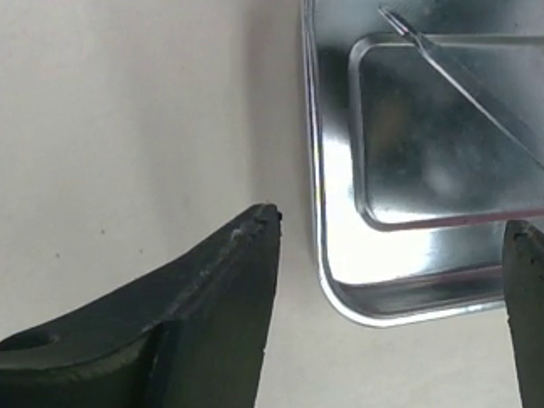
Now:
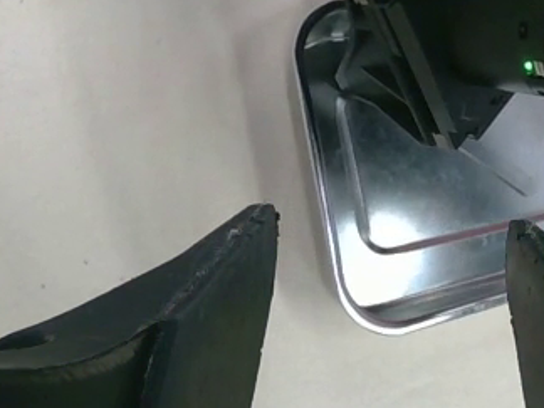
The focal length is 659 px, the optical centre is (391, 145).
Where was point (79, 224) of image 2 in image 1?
[96, 190]
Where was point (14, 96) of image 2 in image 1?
[26, 48]
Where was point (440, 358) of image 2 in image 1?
[475, 343]
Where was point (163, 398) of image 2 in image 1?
on the gripper
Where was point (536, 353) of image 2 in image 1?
on the gripper
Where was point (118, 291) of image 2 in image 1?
on the gripper
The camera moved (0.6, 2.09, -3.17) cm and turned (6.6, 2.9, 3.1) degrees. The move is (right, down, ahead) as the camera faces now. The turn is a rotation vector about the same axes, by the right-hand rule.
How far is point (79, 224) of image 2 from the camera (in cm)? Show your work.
In image 1: (96, 190)
Lens distortion: small
With the camera's turn undone = (96, 190) rotated by (-6.6, -2.9, -3.1) degrees = (55, 287)
Disparity in y = 287 - 224 = 63 px
Pixels from centre = 287 - 145 = 142 px
Depth = (focal length · move down - pixels from centre · move ahead) / disparity = (659 · 2.09 - 142 · (-3.17)) / 63 = (1377.31 - (-450.14)) / 63 = 1827.45 / 63 = 29.0 cm
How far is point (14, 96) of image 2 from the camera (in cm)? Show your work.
In image 1: (26, 48)
Lens distortion: small
With the camera's turn undone = (26, 48) rotated by (-6.6, -2.9, -3.1) degrees = (-18, 144)
Disparity in y = 144 - 96 = 48 px
Pixels from centre = 144 - 145 = -1 px
Depth = (focal length · move down - pixels from centre · move ahead) / disparity = (659 · 2.09 - (-1) · (-3.17)) / 48 = (1377.31 - 3.17) / 48 = 1374.14 / 48 = 28.6 cm
